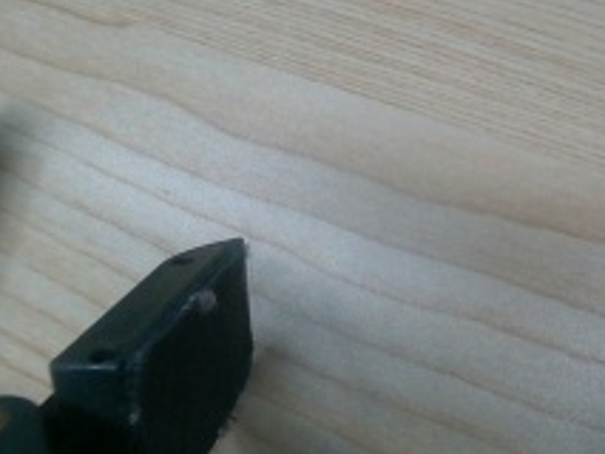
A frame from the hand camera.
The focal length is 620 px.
Camera-to-point 265,165 range?
=> Roughly 5.0 in from the viewpoint.
What's the z-distance of point 546,219 from the camera?
=> 4.3 in from the camera.
how far point 251,205 from point 9,344
=> I'd say 1.9 in.
Judging from the image, how far is point 546,219 from point 166,217?
=> Roughly 2.8 in.
